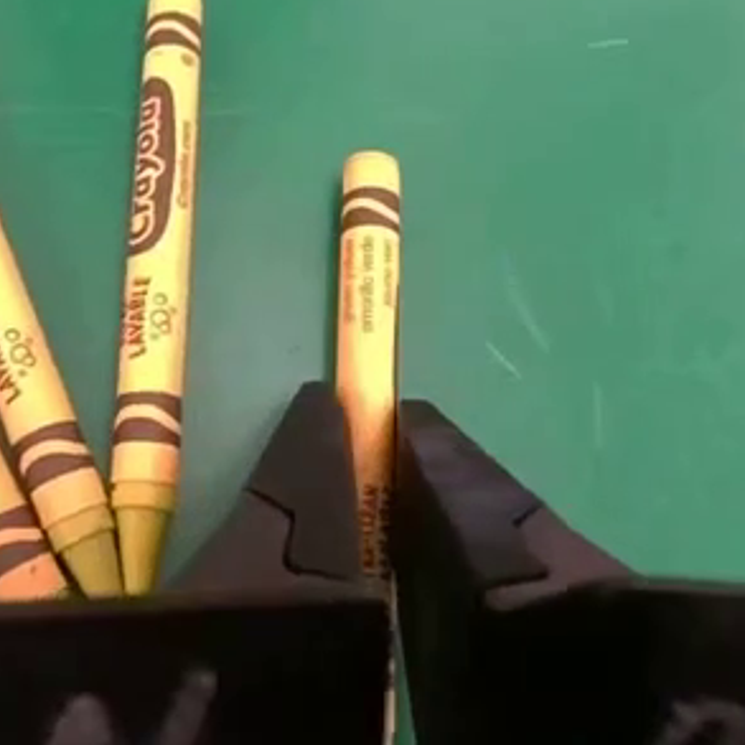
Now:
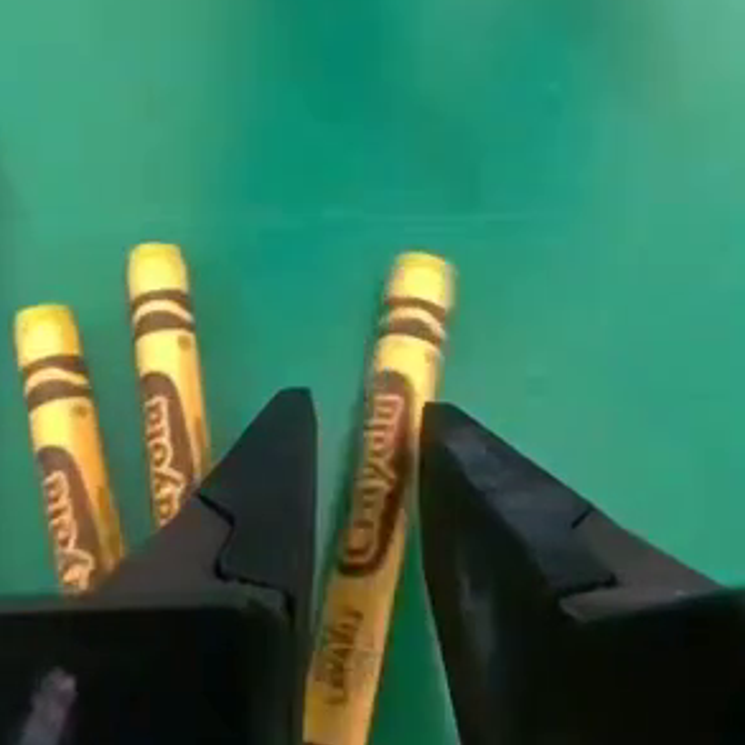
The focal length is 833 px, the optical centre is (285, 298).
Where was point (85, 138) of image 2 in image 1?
out of view
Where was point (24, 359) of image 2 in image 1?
out of view
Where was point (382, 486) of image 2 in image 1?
[152, 174]
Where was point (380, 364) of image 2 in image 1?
[145, 76]
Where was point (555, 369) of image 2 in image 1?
[309, 70]
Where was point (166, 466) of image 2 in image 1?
out of view
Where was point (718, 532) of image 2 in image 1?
[474, 178]
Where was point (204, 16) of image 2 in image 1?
out of view
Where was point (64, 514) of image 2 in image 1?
out of view
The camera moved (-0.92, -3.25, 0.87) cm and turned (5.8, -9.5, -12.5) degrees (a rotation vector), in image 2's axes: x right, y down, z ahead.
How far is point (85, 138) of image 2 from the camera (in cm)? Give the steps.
Match in image 1: out of view, so can't triangulate
Depth: about 14.1 cm
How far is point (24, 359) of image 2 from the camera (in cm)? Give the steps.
Match in image 1: out of view, so can't triangulate
Depth: about 11.6 cm
